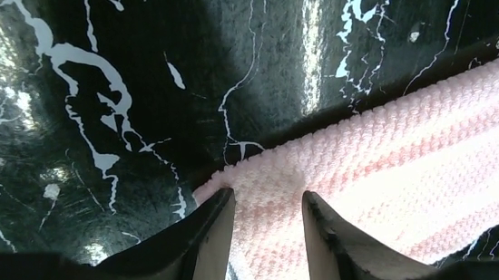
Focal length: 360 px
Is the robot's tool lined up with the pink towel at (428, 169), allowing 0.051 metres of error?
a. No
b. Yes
a.
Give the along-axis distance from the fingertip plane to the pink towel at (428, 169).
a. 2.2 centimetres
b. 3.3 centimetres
b.
